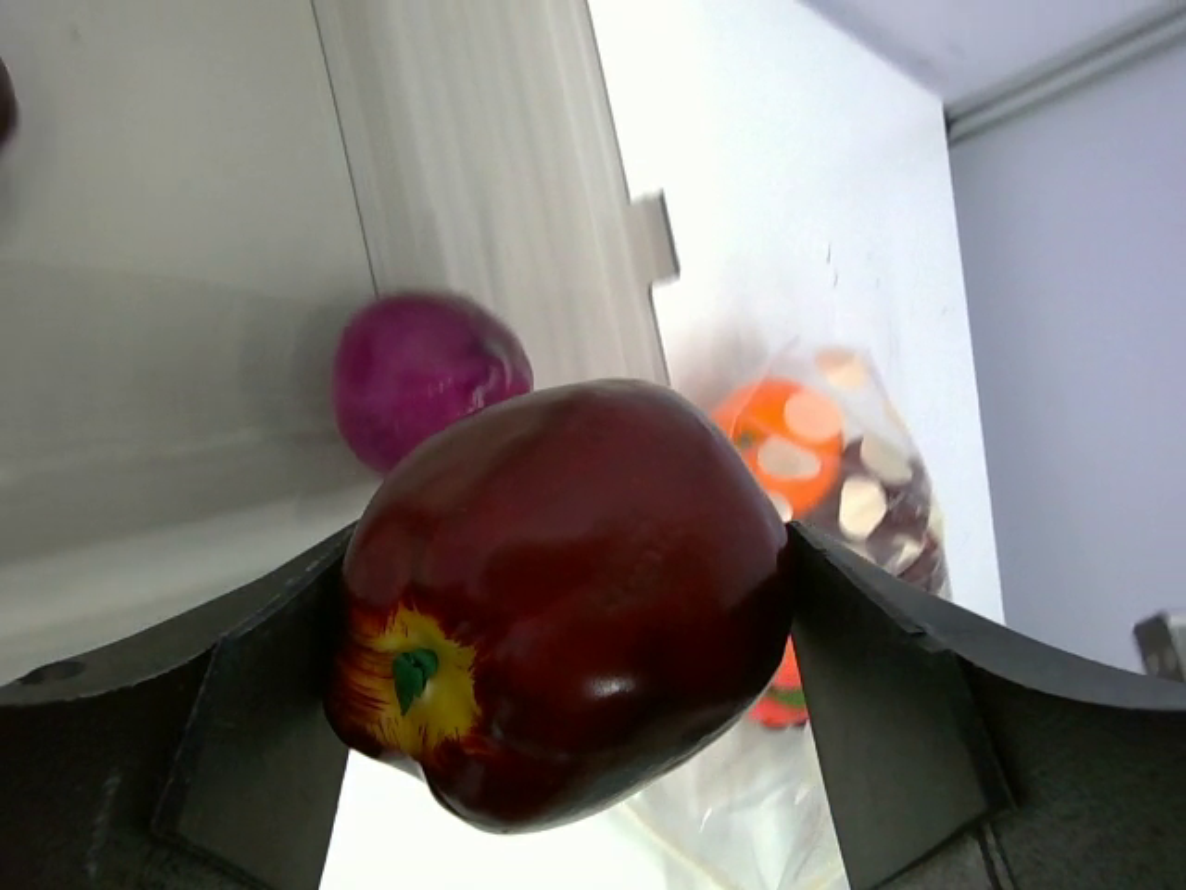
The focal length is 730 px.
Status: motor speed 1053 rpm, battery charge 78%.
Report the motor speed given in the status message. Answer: 1053 rpm
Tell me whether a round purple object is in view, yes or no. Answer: Yes, there is one.
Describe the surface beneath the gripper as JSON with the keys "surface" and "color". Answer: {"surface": "smooth, flat panels", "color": "white and pale grey"}
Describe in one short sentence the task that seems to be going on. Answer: A gripper is picking up or moving a piece of fruit, possibly a toy one.
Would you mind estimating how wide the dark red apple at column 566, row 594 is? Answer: Close to 7.6 cm.
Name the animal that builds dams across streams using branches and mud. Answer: The beaver builds dams across streams using branches and mud.
